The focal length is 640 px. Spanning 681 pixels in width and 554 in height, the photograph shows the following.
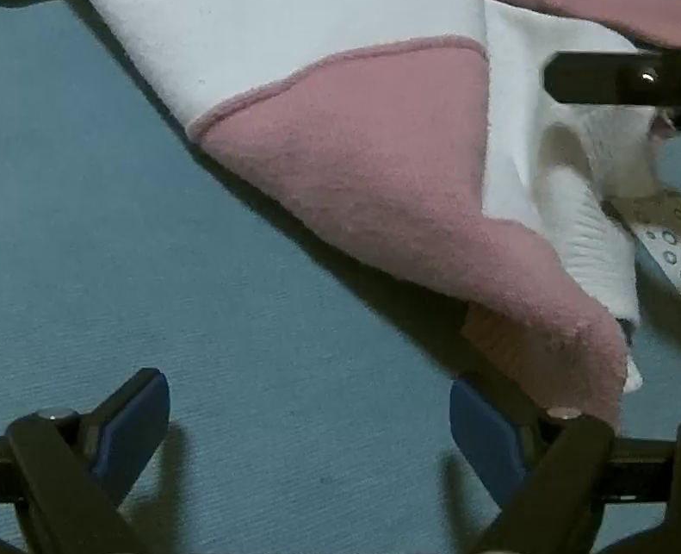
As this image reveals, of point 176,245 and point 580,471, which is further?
point 176,245

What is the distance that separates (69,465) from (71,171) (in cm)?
16.6

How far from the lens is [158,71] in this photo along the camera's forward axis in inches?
9.52

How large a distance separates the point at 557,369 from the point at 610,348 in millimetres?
19

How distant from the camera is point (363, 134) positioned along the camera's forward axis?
0.206m

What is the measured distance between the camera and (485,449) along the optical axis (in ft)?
0.390

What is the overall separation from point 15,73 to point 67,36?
0.037 m

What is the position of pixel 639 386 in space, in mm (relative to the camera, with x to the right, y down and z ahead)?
(117, 44, 231)

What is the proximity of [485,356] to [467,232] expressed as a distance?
0.174 feet

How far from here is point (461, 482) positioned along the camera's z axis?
0.188 metres

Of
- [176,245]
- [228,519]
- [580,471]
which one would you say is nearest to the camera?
[580,471]

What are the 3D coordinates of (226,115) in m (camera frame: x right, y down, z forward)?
(-0.042, -0.059, 0.228)

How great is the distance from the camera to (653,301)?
10.35 inches

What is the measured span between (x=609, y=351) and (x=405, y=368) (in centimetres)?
6.8

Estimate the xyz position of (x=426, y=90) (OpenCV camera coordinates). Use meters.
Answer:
(0.030, -0.064, 0.216)

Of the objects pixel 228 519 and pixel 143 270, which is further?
pixel 143 270

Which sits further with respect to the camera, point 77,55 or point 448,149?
point 77,55

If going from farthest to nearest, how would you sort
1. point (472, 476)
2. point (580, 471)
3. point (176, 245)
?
point (176, 245), point (472, 476), point (580, 471)

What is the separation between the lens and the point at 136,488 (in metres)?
0.163

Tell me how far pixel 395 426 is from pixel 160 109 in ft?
0.526

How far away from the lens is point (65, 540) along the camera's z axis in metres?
0.067

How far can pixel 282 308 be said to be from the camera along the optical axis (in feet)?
0.695

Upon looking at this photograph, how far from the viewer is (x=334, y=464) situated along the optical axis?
7.18 inches
